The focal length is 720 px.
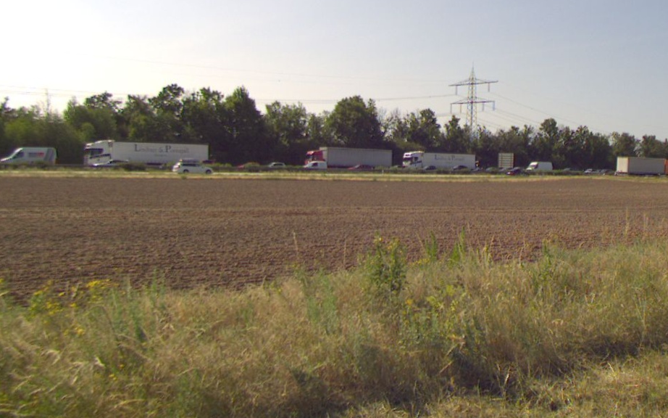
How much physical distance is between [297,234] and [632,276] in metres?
9.82

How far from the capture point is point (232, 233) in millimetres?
17532

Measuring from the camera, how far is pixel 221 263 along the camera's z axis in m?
11.9

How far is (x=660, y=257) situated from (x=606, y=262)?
68cm

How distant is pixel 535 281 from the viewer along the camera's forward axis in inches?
302

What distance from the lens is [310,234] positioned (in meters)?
17.3

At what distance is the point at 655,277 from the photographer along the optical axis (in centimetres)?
835

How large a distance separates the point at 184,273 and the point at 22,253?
3833 millimetres

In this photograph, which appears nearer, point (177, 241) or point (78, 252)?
point (78, 252)

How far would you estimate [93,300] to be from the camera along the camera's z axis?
8695 mm

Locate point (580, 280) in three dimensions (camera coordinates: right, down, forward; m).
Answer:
(2.85, 0.79, 8.09)

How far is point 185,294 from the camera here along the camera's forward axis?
9178 mm

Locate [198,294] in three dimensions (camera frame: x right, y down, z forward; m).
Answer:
(-1.66, 1.01, 9.29)

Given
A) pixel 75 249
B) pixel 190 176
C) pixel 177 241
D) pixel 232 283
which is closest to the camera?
pixel 232 283

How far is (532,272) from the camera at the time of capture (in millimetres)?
7590

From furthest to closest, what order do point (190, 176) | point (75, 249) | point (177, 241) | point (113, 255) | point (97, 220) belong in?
point (190, 176) → point (97, 220) → point (177, 241) → point (75, 249) → point (113, 255)

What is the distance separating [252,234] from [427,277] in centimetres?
1043

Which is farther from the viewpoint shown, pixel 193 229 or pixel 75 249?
pixel 193 229

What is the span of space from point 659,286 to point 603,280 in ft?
2.04

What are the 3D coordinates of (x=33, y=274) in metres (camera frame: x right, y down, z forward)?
(-4.17, 0.87, 10.70)

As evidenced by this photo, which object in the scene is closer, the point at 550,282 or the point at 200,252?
the point at 550,282

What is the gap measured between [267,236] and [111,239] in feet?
10.7

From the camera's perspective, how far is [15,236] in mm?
16121
